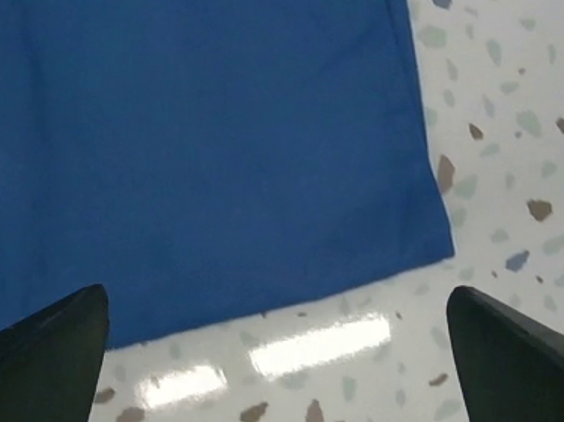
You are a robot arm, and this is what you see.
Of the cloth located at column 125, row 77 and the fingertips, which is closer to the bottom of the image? the fingertips
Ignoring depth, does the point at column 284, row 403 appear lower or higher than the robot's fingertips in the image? lower
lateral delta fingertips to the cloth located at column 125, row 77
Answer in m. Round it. 0.09 meters to the left
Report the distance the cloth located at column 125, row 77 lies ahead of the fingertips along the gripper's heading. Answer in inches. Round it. 8 inches
